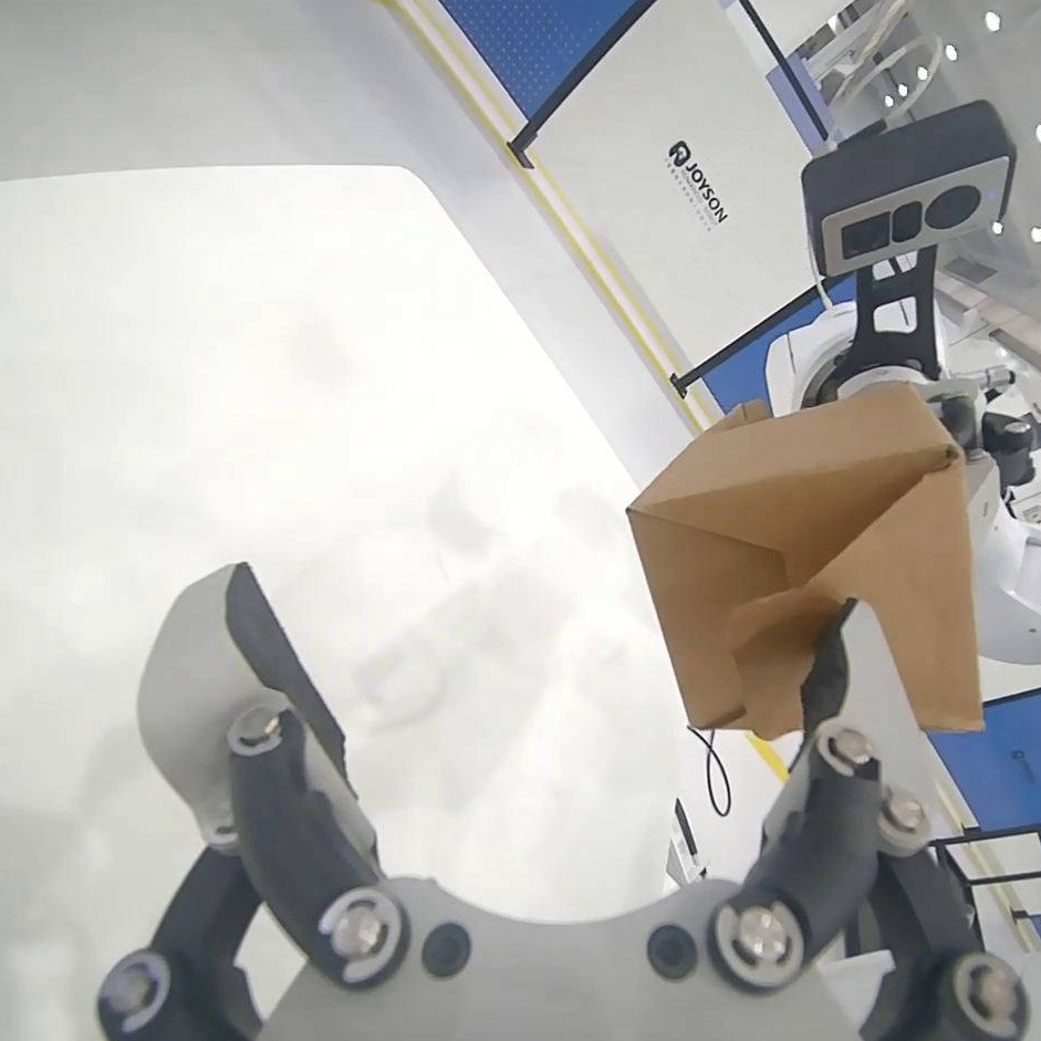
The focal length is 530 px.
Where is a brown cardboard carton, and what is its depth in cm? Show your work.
Pixel: (771, 521)
Edge pixels: (647, 581), (971, 554)
Apparent size = √((971 − 647)² + (581 − 554)²) = 325 px
Physical size ≈ 8.1 cm
Depth = focal length × physical size ÷ apparent size = 530 × 8.1 ÷ 325 = 13.2 cm
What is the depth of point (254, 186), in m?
0.35
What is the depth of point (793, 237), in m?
2.42
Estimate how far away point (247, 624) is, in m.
0.09
